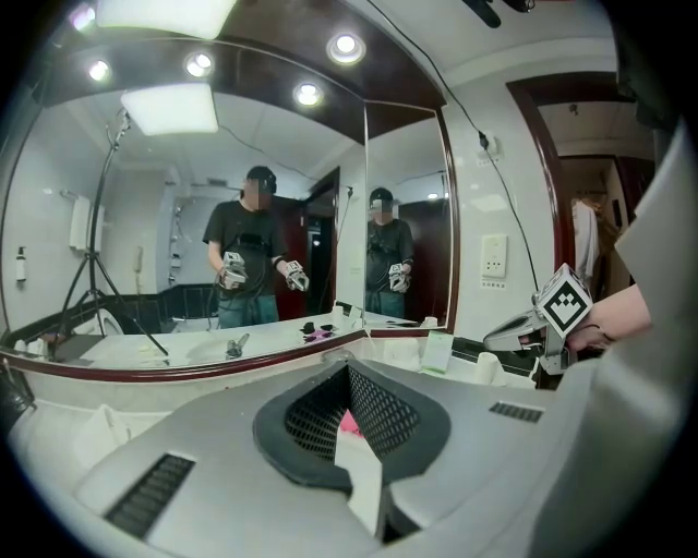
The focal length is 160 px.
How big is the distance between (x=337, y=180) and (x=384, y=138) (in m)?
0.490

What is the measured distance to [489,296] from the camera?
49.1 cm

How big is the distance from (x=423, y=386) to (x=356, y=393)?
44 mm

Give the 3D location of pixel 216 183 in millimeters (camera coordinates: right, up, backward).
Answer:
(-1574, 1125, -1553)

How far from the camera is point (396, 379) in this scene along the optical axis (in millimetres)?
77

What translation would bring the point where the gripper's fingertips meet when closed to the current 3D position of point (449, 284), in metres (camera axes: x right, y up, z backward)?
(0.411, 0.014, -0.484)

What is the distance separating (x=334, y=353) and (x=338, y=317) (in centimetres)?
52.0

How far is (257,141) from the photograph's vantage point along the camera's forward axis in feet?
3.324

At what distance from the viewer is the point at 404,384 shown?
7.1 centimetres

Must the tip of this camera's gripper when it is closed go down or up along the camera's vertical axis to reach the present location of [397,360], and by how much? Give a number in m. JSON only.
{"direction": "down", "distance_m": 0.255}

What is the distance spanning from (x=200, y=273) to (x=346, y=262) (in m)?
1.964

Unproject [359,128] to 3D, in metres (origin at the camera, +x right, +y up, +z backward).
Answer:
(0.084, 0.871, -0.777)

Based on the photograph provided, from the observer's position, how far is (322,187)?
1.460 meters

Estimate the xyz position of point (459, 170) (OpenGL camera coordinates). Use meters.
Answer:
(0.480, 0.440, -0.538)

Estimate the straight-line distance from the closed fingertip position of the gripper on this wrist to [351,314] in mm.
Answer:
846

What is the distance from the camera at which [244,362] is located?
352mm

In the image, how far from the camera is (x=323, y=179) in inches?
54.04

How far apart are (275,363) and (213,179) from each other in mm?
2242

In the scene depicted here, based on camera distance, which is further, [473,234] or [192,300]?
[192,300]

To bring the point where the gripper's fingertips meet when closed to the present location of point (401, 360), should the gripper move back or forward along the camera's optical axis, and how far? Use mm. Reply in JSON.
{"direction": "forward", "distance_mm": 430}

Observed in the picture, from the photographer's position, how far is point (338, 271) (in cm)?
122.0

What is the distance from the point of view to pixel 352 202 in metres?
1.072

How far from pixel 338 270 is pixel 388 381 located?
1150 mm

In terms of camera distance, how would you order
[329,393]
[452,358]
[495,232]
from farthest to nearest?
[452,358], [495,232], [329,393]

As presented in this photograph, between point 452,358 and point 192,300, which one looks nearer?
point 452,358

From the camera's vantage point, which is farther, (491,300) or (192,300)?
(192,300)

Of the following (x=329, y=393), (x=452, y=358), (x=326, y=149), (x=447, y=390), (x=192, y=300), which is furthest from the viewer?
(x=192, y=300)
